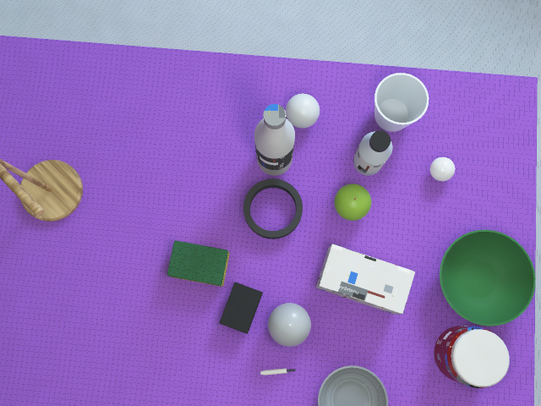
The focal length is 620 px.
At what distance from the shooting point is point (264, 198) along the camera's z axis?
102.9cm

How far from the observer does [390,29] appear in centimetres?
209.5

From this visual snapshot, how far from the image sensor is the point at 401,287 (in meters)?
0.928

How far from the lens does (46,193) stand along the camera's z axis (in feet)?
3.342

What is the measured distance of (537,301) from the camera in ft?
6.343

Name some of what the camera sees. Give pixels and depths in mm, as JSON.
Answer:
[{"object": "jar", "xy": [472, 356], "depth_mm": 884}, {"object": "box", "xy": [241, 308], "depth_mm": 967}, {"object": "bottle", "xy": [274, 141], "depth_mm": 872}, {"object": "bowl", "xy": [487, 277], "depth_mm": 1000}]

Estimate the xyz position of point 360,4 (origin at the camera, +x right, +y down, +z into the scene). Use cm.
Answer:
(30.7, -67.7, 211.2)

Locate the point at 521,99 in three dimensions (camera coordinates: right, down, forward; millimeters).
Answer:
(428, -177, 1057)

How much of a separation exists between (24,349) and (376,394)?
563 millimetres

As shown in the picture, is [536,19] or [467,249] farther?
[536,19]

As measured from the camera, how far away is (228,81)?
1066 millimetres

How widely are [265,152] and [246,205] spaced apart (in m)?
0.131

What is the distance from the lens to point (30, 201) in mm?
767

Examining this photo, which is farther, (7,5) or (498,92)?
(7,5)

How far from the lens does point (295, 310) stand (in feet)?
3.083

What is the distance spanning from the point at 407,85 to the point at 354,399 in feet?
1.665

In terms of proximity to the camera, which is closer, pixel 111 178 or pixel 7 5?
pixel 111 178

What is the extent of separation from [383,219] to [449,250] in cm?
11.8
